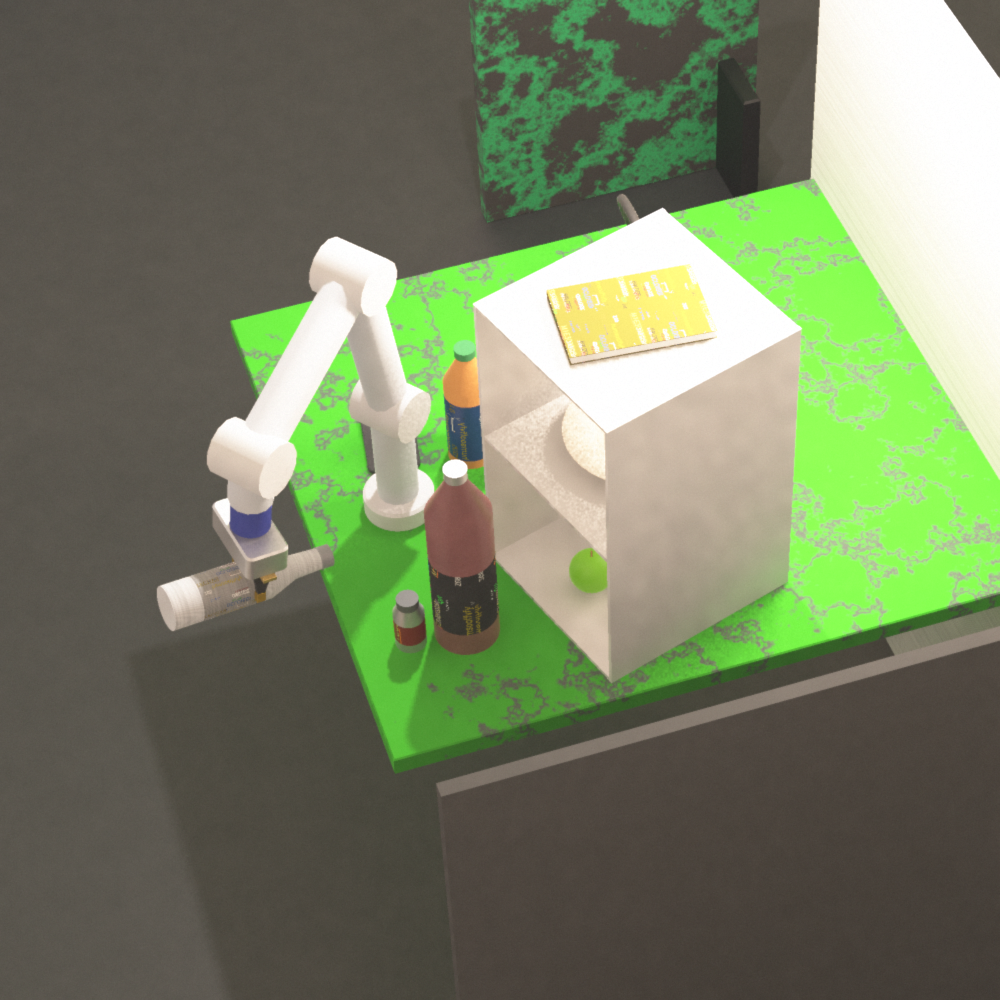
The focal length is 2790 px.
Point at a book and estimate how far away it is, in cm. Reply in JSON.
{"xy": [631, 314], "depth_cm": 343.1}
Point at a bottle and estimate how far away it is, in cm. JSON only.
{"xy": [409, 622], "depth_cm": 365.8}
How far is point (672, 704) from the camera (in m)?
4.49
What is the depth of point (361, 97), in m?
5.57
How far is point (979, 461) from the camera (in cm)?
389.9
